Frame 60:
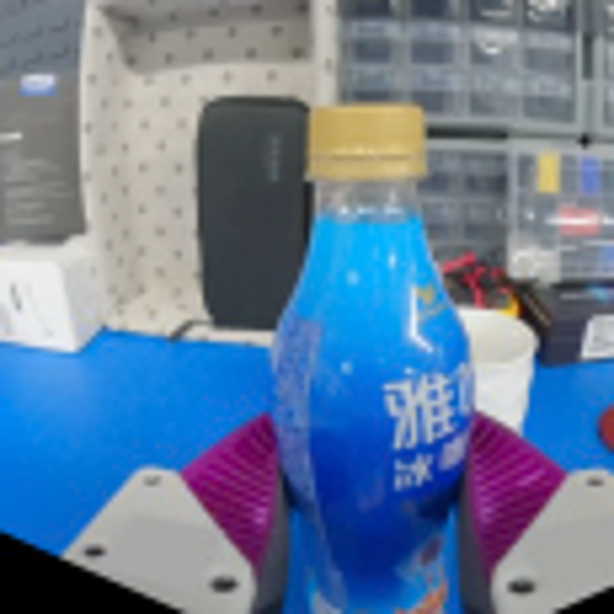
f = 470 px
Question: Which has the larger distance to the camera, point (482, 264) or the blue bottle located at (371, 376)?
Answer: point (482, 264)

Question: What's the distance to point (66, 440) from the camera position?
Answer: 31.1cm

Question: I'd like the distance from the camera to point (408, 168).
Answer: 9.3cm

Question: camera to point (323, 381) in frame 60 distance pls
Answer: 9.7cm

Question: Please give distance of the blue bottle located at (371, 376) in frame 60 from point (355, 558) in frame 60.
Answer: 5.9cm

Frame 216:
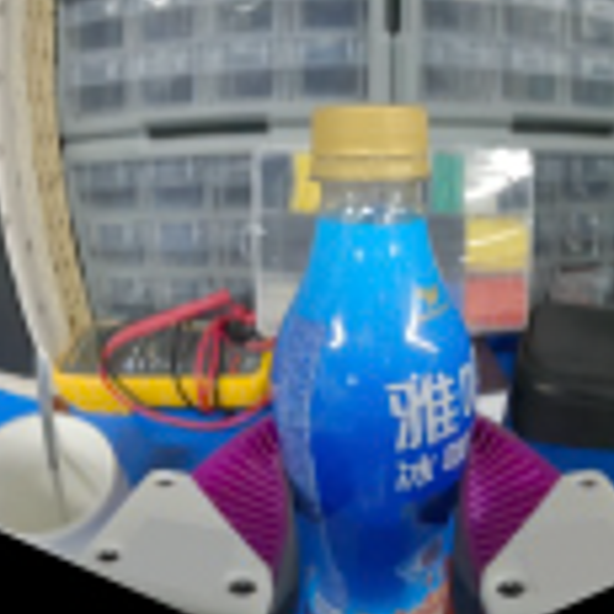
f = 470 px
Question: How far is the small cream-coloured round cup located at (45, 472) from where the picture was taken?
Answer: 20.2cm

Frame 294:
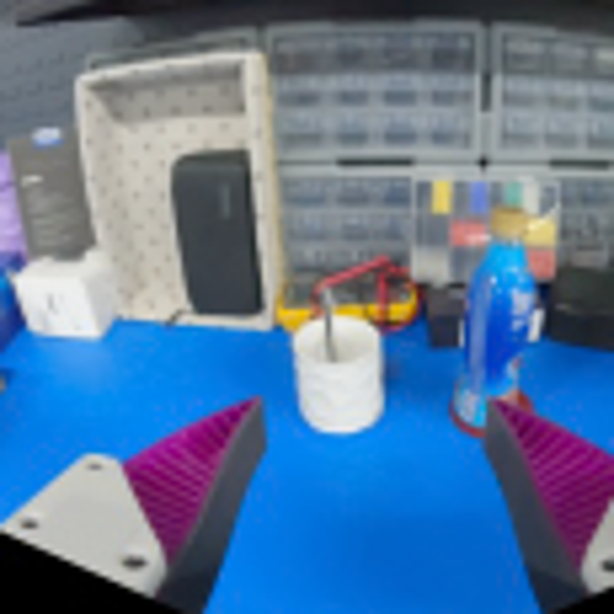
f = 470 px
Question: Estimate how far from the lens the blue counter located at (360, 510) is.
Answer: 36.9cm

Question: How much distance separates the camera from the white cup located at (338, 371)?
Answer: 40.3cm

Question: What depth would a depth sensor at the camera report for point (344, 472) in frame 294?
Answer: 40.9cm

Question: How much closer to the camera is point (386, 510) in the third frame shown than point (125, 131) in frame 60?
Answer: 9.8cm

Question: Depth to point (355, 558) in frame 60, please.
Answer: 11.4cm

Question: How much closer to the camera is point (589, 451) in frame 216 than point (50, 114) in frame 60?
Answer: 17.2cm

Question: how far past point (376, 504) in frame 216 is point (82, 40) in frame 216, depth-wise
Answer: 19.7cm

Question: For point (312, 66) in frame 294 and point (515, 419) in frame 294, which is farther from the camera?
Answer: point (312, 66) in frame 294

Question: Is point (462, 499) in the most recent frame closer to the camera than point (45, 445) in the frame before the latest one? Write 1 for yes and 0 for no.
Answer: 0

